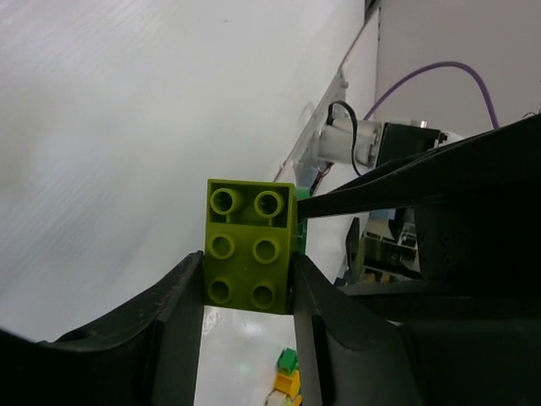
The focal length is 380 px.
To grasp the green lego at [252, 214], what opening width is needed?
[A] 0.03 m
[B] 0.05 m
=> [A] 0.03 m
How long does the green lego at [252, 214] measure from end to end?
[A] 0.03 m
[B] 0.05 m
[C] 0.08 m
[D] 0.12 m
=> [B] 0.05 m
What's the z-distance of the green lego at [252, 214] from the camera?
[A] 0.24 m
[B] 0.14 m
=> [B] 0.14 m
